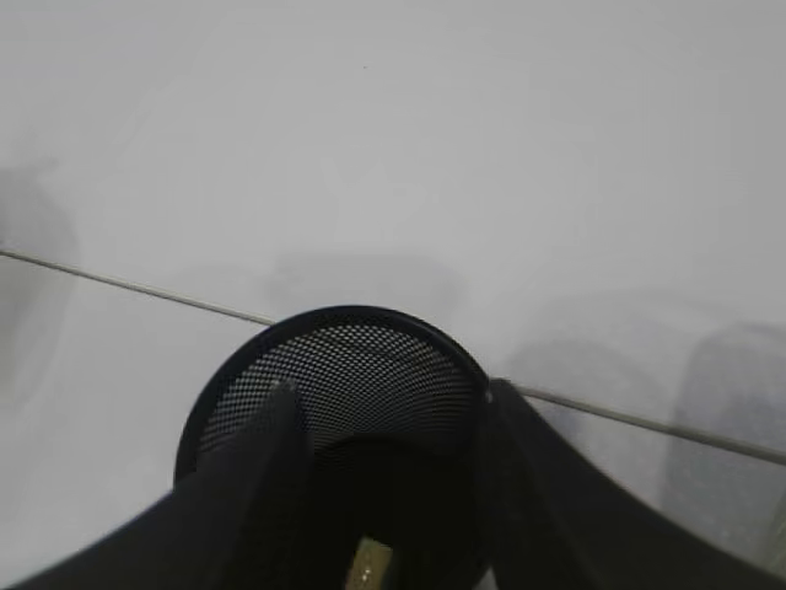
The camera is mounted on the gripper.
approach-axis distance from the jaw tips to the eraser @ <375, 566> - 0.048 meters
the eraser @ <375, 566> left-right offset from the fingertips - Left by 0.004 meters
